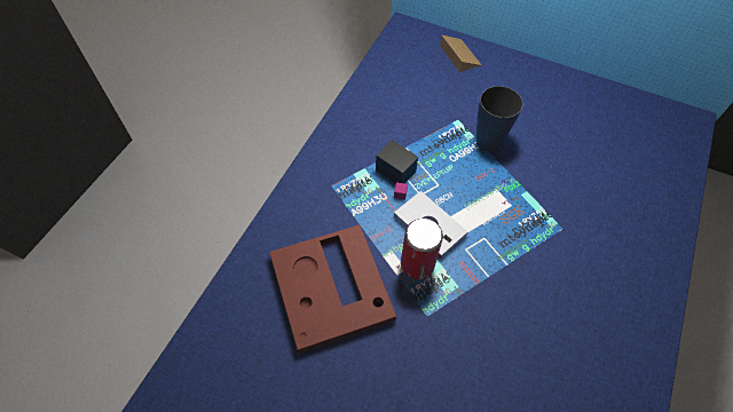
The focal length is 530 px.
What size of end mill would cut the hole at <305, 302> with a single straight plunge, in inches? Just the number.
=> 0.9
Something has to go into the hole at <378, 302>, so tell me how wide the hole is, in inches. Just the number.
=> 0.8
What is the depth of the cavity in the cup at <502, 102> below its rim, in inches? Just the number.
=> 4.8
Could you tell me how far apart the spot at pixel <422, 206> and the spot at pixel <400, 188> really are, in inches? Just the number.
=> 2.3
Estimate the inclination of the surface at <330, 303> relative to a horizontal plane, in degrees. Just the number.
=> 0
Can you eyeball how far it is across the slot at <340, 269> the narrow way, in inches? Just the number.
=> 1.5
